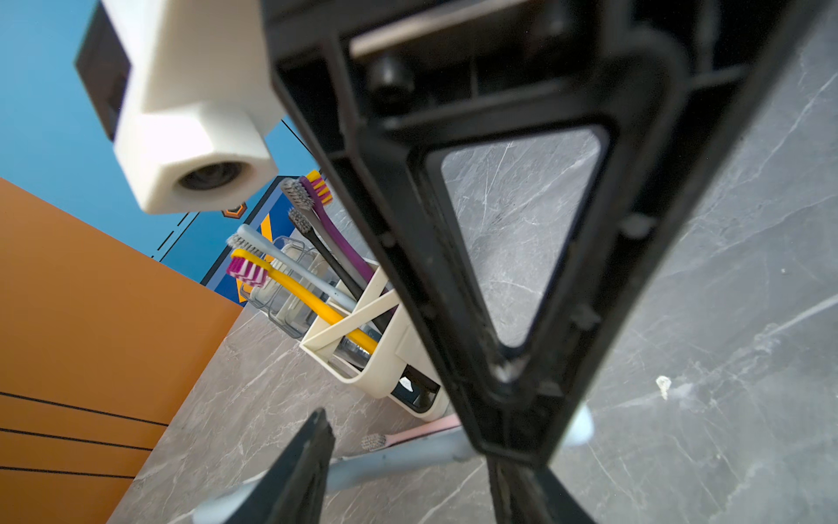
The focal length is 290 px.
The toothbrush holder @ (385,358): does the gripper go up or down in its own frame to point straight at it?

down

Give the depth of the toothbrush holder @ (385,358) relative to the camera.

roughly 18.7 cm

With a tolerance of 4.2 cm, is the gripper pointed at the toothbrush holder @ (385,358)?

no

